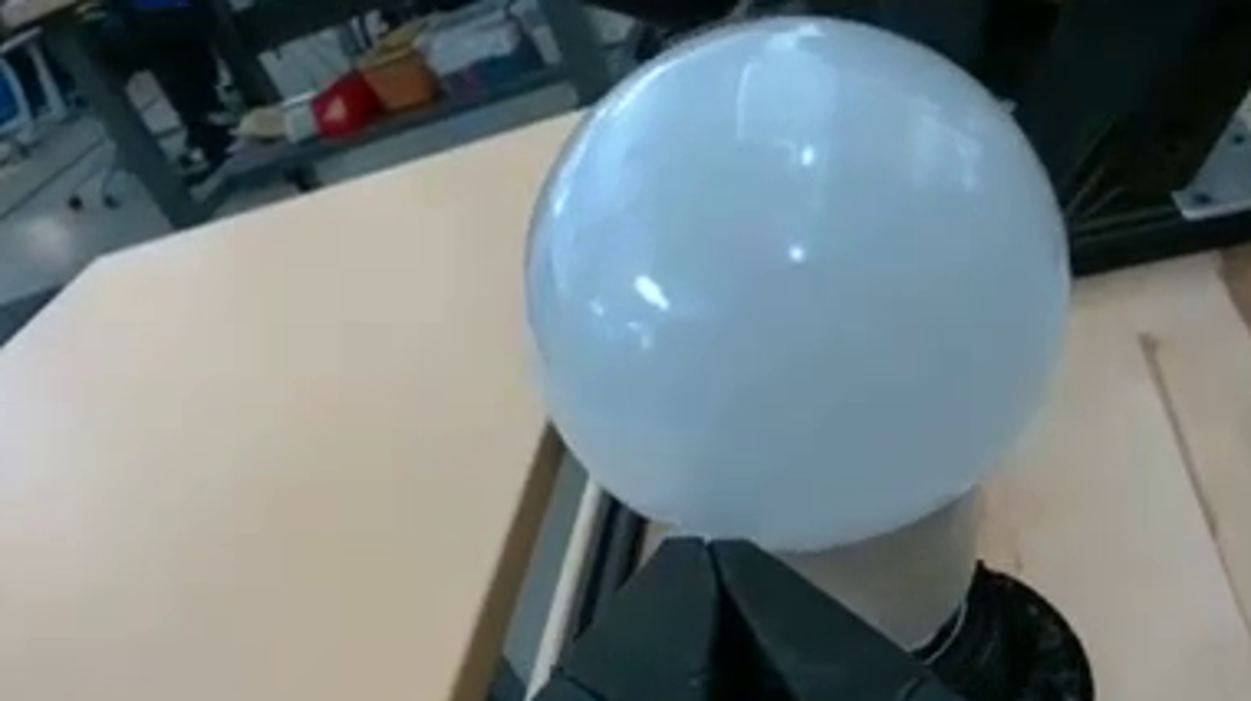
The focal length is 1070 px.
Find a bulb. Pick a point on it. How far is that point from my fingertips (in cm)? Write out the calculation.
Where the fingertips would meet: at (710, 584), depth ≈ 11.0 cm
Bulb: at (804, 271), depth ≈ 12.9 cm
Forward = object depth − fingertip depth = 12.9 − 11.0 = 1.9 cm
Right of the fingertips ≈ 1.3 cm
Down from the fingertips ≈ -3.4 cm
Total distance = √(forward² + right² + down²) = √(1.9² + 1.3² + (-3.4)²) = 4.1 cm
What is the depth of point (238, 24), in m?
2.78
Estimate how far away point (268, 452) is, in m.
0.72
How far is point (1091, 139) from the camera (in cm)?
15.5
